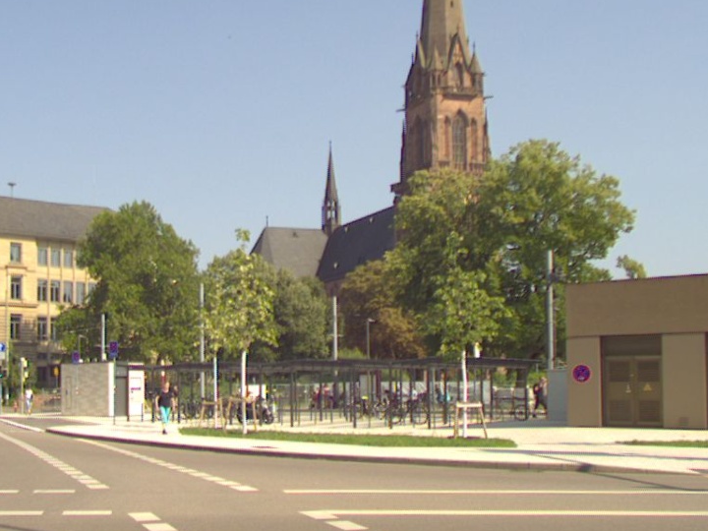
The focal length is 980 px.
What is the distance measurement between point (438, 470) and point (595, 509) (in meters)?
6.21

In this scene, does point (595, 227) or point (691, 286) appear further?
point (595, 227)

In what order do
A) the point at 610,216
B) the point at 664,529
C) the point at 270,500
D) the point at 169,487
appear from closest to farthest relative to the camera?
the point at 664,529
the point at 270,500
the point at 169,487
the point at 610,216

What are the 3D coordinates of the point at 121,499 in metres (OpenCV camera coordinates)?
(-2.67, 2.61, 10.92)

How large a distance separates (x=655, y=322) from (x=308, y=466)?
1816cm

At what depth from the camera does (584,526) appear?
31.8 ft

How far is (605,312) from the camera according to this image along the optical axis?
108 feet

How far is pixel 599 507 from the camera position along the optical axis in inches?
432

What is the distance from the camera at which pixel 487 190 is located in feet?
261

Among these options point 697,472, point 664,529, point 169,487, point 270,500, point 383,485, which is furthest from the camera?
point 697,472

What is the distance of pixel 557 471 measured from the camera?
1677cm

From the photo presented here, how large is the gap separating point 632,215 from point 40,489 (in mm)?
74886

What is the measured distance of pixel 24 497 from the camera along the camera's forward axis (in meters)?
10.7

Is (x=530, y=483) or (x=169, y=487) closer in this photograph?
(x=169, y=487)

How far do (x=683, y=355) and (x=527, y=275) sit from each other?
46423mm

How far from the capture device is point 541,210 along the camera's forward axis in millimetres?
81419

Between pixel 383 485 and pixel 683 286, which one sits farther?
pixel 683 286

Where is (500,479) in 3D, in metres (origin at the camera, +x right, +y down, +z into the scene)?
(2.05, 3.03, 14.64)

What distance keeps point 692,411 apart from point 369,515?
23519 millimetres

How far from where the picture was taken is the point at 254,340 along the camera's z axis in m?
28.7

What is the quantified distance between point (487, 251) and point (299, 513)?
7144cm

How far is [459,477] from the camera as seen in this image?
14515 mm

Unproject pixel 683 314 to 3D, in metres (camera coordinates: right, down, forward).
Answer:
(9.65, 1.51, 31.70)
